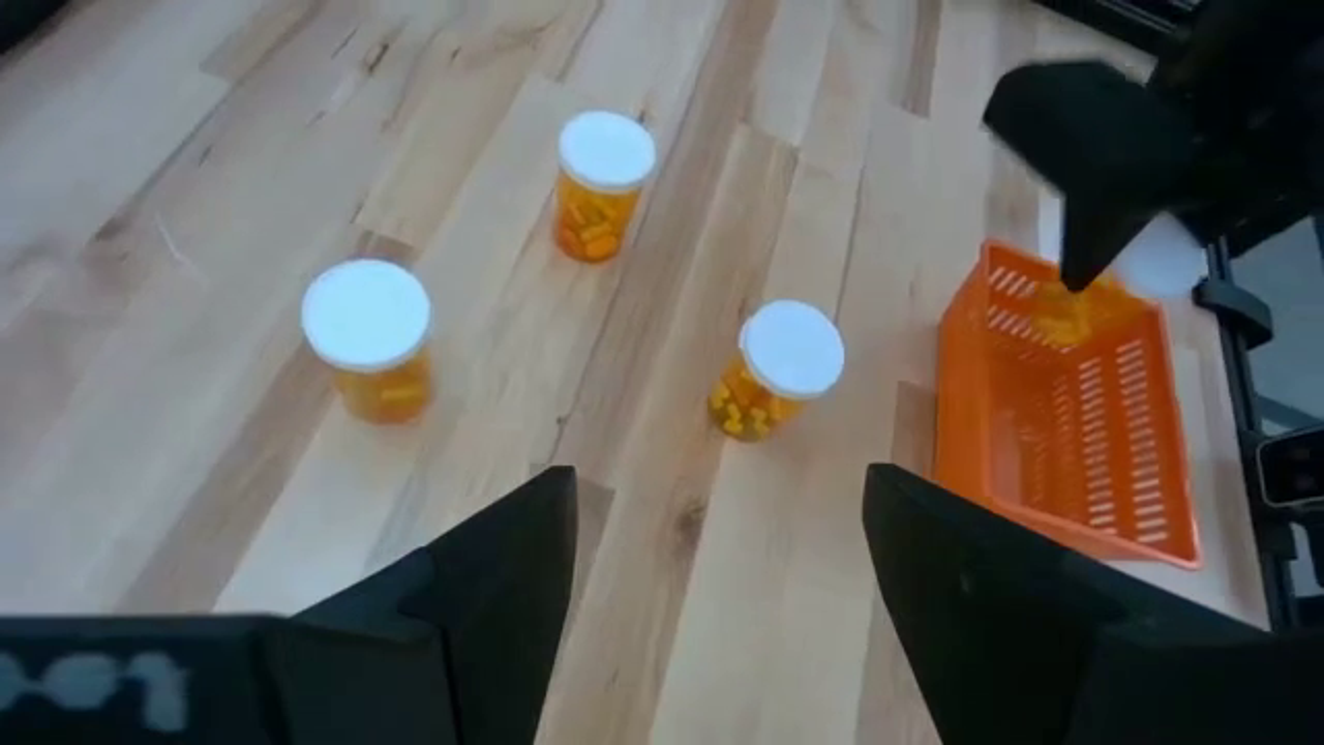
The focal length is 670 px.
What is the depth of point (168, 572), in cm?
25.2
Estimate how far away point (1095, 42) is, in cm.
59.2
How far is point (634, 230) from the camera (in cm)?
37.6
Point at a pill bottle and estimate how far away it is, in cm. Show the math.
Pixel: (783, 371)
Edges: (739, 339), (804, 403)
Size in the image = sqrt((804 - 739)^2 + (403 - 339)^2) = 91 px
Physical size ≈ 3.8 cm
Distance from the camera = focal length * physical size / size in the image = 670 * 3.8 / 91 = 28.0 cm
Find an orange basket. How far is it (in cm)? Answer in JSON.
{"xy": [1060, 416], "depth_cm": 39.1}
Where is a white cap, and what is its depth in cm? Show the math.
Pixel: (365, 301)
Edges: (303, 315), (429, 315)
Size in the image = 429 - 303 = 126 px
Physical size ≈ 4.3 cm
Distance from the camera = focal length * physical size / size in the image = 670 * 4.3 / 126 = 22.9 cm
